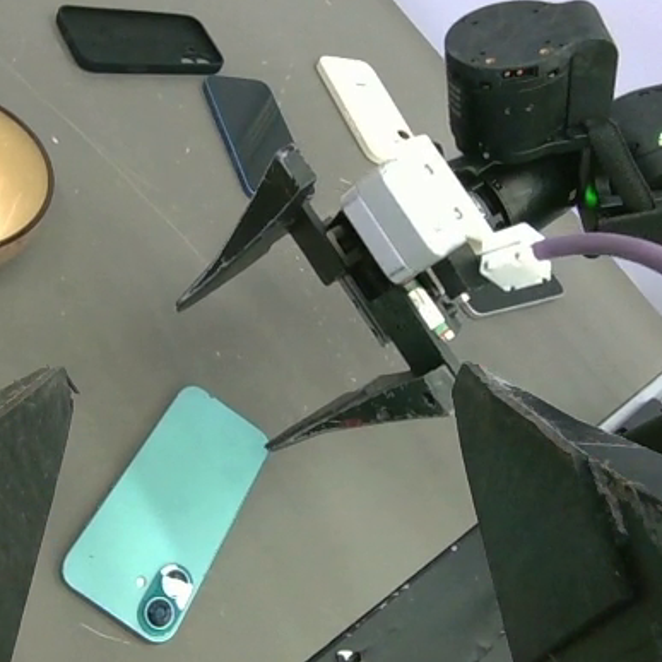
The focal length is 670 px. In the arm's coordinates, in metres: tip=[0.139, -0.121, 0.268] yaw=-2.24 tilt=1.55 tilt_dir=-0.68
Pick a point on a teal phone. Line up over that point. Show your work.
Teal phone: at (141, 560)
Going straight down, the gripper lands at: (51, 625)
Gap right in the picture ≈ 0.040 m
Gap up in the picture ≈ 0.037 m
Picture right, in the arm's axes = (cos(yaw), sin(yaw)) = (cos(-2.24), sin(-2.24)) = (-0.620, -0.784)
Picture up, in the arm's axes = (-sin(yaw), cos(yaw)) = (0.784, -0.620)
Move = gap right × picture right + gap up × picture up = 0.040 × (-0.620, -0.784) + 0.037 × (0.784, -0.620) = (0.004, -0.054) m
New position = tip + move = (0.139, -0.121) + (0.004, -0.054) = (0.143, -0.175) m
Distance to move = √(0.004² + (-0.054)²) = 0.054 m
Lined up already (within 0.02 m)? 0.054 ≥ 0.02, so no
